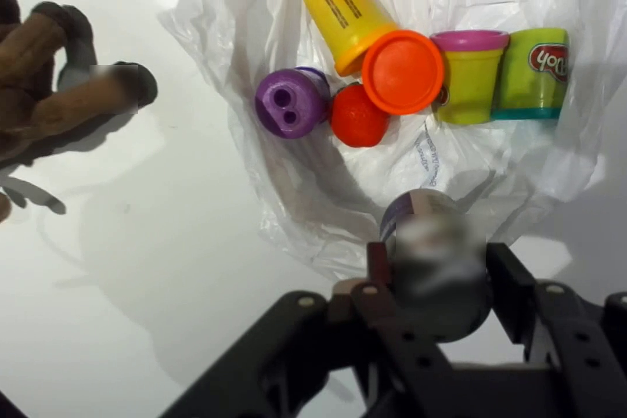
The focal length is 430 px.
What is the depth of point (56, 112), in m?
0.31
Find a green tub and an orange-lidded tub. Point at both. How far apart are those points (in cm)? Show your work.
Green tub: pixel (532, 72), depth ≈ 26.7 cm
Orange-lidded tub: pixel (402, 72), depth ≈ 26.8 cm
Gap across the image ≈ 8.1 cm
Depth gap = 26.8 - 26.7 = 0.1 cm
Straight-line distance = sqrt(gap across the image^2 + depth gap^2) = sqrt(8.1^2 + 0.1^2) = 8.1 cm
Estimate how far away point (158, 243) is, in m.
0.41
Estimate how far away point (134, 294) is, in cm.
43.2
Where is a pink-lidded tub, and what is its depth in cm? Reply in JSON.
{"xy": [468, 80], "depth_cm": 27.2}
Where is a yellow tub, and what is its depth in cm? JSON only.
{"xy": [346, 26], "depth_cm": 26.9}
